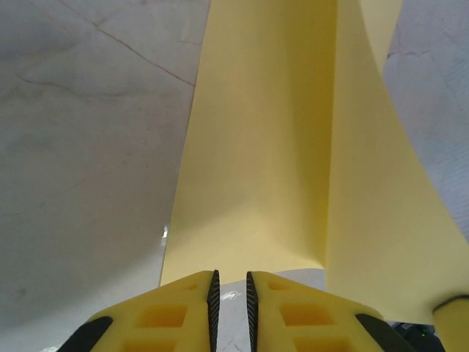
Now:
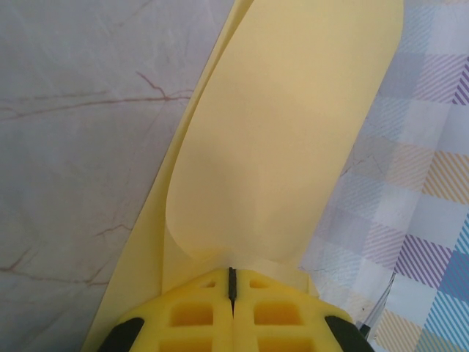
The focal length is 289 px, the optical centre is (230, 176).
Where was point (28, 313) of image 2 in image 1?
[48, 25]
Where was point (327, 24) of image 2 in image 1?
out of view
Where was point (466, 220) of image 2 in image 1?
out of view
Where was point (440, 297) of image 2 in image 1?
out of view
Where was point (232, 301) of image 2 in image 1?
on the gripper
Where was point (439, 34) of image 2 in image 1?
out of view
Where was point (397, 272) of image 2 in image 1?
out of view
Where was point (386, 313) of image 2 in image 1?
out of view
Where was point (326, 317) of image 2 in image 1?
on the gripper
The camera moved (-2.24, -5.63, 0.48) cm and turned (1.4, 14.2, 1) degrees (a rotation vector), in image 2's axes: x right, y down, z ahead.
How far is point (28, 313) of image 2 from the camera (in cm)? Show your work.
Same point in image 1: (48, 25)
Lens distortion: small
Without the rotation = (48, 25) rotated by (-1.4, -14.2, -1) degrees = (-73, 6)
Disparity in y = 6 - 313 = -307 px
Pixels from centre = 6 - 176 = -170 px
Depth = (focal length * move down - pixels from centre * move ahead) / disparity = (289 * (-5.63) - (-170) * 0.48) / (-307) = (-1627.07 - (-81.6)) / (-307) = -1545.47 / (-307) = 5.0 cm
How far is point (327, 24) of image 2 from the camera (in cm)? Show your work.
Same point in image 1: out of view, so can't triangulate
Estimated depth ≈ 9.8 cm
